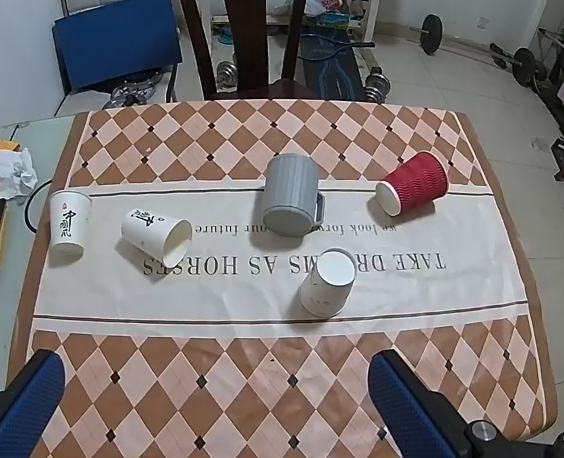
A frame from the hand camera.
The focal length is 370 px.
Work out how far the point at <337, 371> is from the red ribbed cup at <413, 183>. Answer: 0.305 m
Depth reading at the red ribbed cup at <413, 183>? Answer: 0.559 m
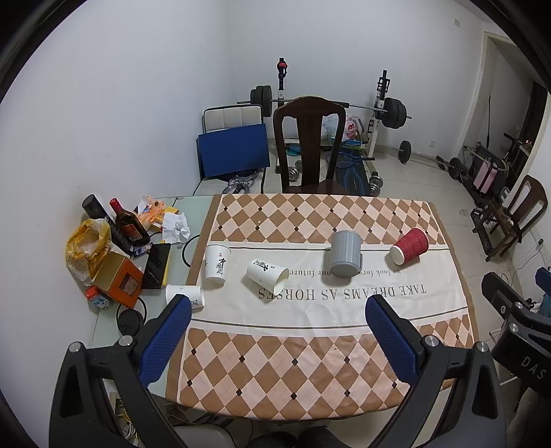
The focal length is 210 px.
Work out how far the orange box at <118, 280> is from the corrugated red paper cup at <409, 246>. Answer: 0.781 m
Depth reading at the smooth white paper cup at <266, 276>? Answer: 0.477 m
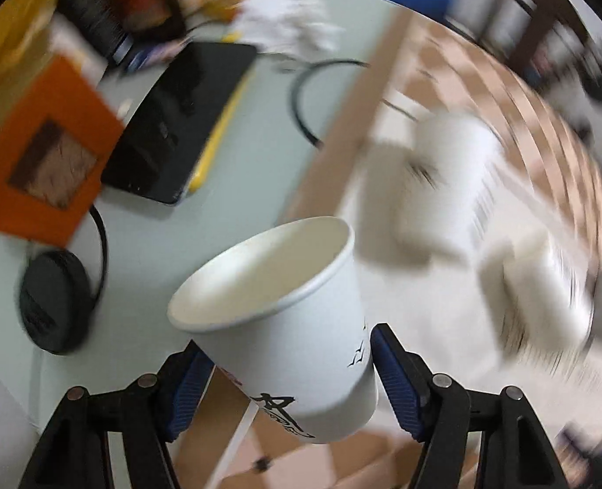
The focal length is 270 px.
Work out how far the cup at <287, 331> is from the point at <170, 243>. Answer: 0.194 m
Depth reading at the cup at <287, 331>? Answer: 0.065 m
